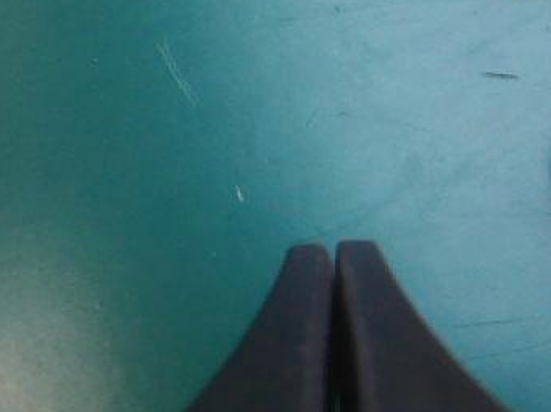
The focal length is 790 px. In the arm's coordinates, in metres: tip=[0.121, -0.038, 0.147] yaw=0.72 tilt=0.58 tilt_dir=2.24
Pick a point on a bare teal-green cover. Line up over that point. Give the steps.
Bare teal-green cover: pixel (58, 68)
Where the gripper would land: (323, 290)
Error right in the image: about -0.066 m
Error up in the image: about 0.058 m
Image right, in the arm's axes = (cos(yaw), sin(yaw)) = (cos(0.72), sin(0.72)) = (0.752, 0.659)
Image up, in the arm's axes = (-sin(yaw), cos(yaw)) = (-0.659, 0.752)
Move = error right * image right + error up * image up = -0.066 * (0.752, 0.659) + 0.058 * (-0.659, 0.752) = (-0.088, 0.000) m
Target = tip + move = (0.121, -0.038) + (-0.088, 0.000) = (0.033, -0.038) m
Length of the move = sqrt((-0.088)^2 + 0.000^2) = 0.088 m
Lined up to begin with (within 0.02 m)? 0.088 >= 0.02, so no
